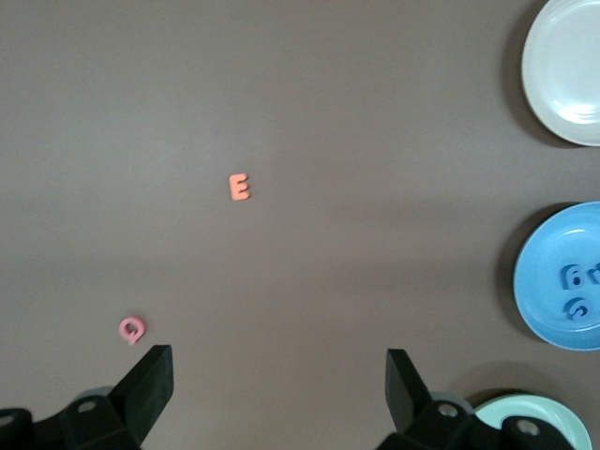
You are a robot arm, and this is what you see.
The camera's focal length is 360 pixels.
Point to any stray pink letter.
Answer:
x=131, y=329
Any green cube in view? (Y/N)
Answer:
N
